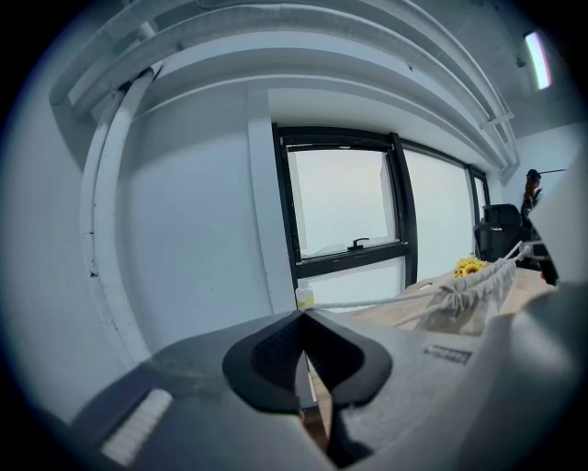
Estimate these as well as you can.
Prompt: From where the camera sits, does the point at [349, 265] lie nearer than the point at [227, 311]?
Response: No.

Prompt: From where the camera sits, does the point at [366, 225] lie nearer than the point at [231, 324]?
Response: No.

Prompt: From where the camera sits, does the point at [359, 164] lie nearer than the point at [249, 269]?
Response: No.

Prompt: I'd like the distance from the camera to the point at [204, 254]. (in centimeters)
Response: Approximately 47.1 cm.

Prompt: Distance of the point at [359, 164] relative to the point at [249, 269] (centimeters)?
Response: Straight line: 98.2 cm.

